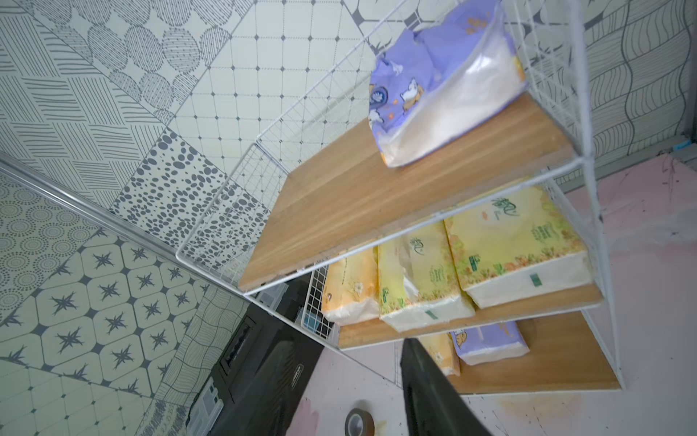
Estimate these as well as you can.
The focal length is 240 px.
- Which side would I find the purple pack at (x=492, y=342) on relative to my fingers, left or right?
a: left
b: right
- b
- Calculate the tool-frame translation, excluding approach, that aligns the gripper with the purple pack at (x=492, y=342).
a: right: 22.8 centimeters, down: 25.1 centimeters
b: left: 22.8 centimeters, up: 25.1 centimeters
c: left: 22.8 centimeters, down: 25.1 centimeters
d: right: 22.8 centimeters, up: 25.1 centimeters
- a
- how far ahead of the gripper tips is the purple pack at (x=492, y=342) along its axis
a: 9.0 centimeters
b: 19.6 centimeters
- b
